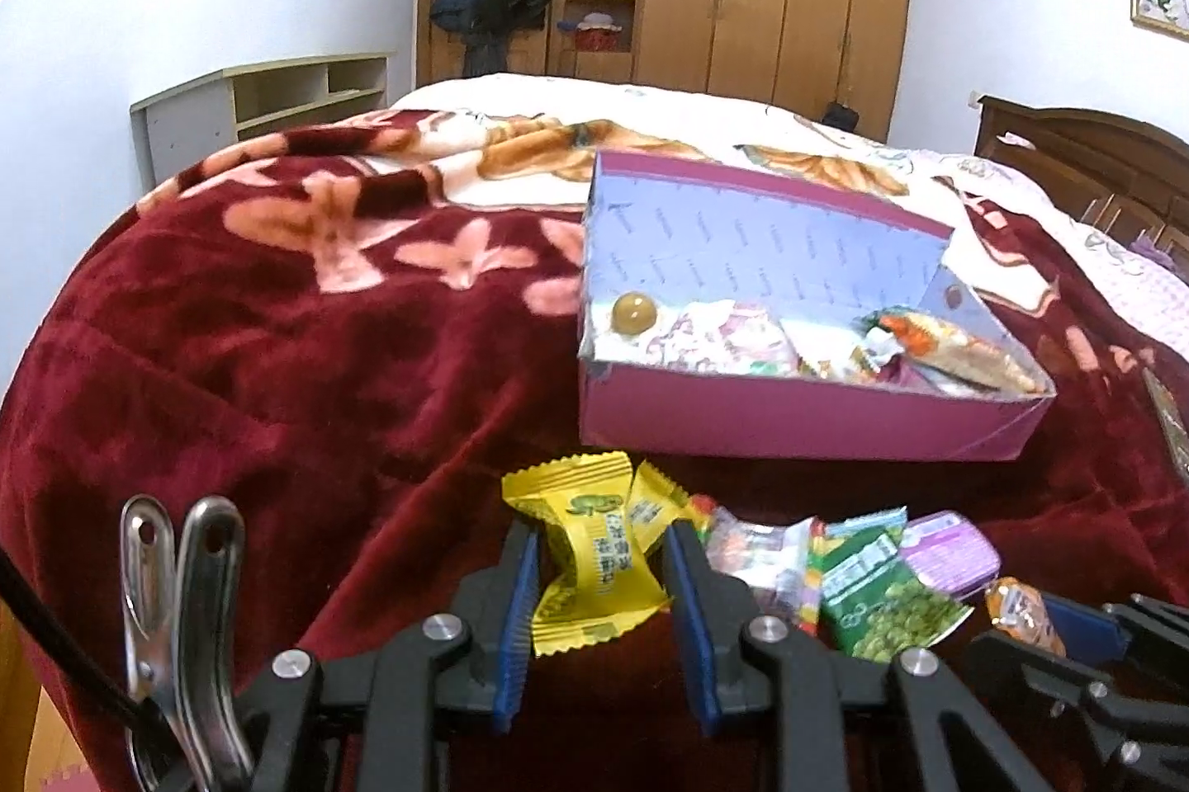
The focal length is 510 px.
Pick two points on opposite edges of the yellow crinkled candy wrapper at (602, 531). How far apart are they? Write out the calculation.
Physical size: about 4.4 cm
Edge pixels: (587, 455), (623, 633)
Apparent size = sqrt((623 - 587)^2 + (633 - 455)^2) = 182 px
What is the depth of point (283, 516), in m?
0.17
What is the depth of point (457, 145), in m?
0.48
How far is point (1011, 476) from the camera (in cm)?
23.1
